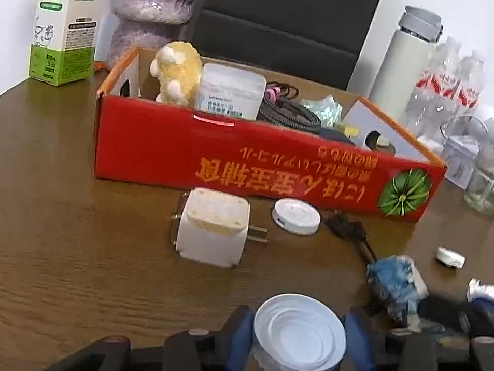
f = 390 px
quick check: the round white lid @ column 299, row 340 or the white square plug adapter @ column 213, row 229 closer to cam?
round white lid
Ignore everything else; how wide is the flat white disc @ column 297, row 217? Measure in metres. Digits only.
0.041
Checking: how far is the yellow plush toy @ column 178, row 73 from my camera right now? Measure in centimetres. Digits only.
39.2
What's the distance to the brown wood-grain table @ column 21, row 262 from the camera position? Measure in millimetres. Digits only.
186
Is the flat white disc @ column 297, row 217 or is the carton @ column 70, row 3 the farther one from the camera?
carton
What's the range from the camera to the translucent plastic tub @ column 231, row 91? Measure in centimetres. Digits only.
35.5
